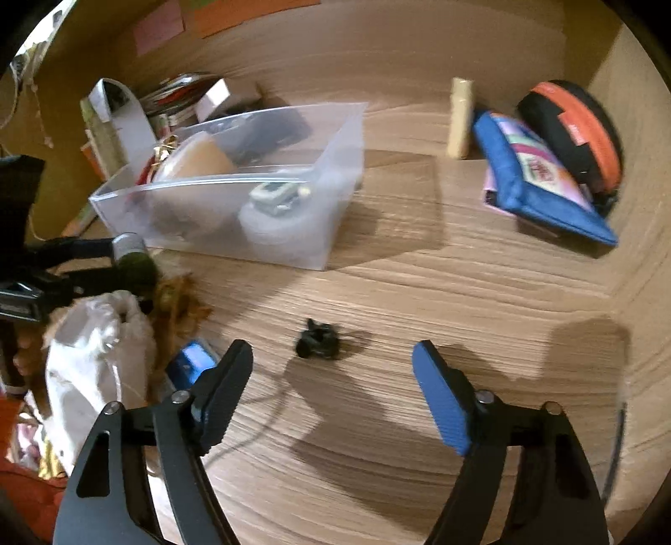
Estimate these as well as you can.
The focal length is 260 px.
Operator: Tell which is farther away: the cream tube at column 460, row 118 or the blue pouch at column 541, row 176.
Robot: The cream tube sits farther back.
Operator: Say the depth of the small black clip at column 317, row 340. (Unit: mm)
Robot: Around 126 millimetres.
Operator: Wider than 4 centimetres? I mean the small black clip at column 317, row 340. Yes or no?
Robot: no
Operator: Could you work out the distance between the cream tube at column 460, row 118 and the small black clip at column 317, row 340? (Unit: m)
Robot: 0.271 metres
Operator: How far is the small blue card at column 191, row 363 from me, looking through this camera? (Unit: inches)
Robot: The camera is 5.1 inches from the small blue card at column 191, row 363.
